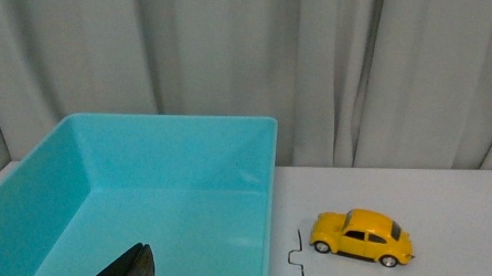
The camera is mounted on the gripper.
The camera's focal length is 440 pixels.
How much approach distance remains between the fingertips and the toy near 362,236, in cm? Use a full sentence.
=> The fingertips would come level with the toy near 362,236 after a forward move of 26.7cm.
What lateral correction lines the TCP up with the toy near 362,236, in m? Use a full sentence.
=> To be in line with the toy near 362,236, the fingertips should slide 0.071m to the right.
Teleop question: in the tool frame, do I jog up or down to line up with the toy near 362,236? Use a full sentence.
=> To aim directly at the toy near 362,236, the end effector must shift, in its own frame, down.
